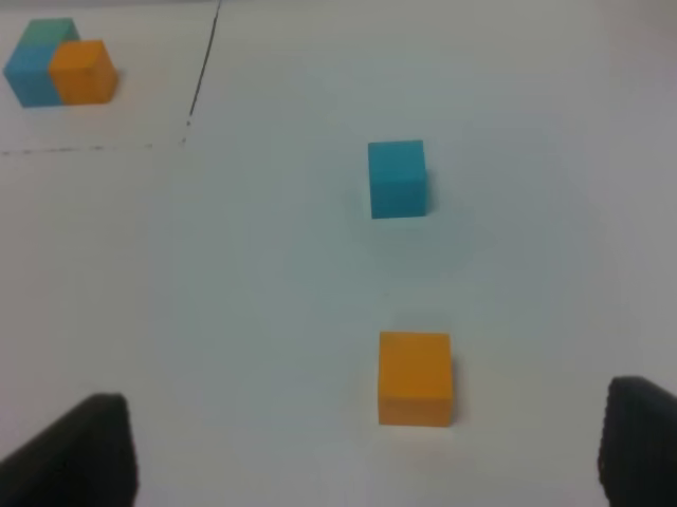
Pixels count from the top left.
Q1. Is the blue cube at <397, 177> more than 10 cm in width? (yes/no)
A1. No.

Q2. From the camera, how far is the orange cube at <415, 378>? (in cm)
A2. ~34.7 cm.

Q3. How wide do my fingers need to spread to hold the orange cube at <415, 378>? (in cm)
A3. ~4.0 cm.

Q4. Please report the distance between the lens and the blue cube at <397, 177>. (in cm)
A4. ~44.5 cm.

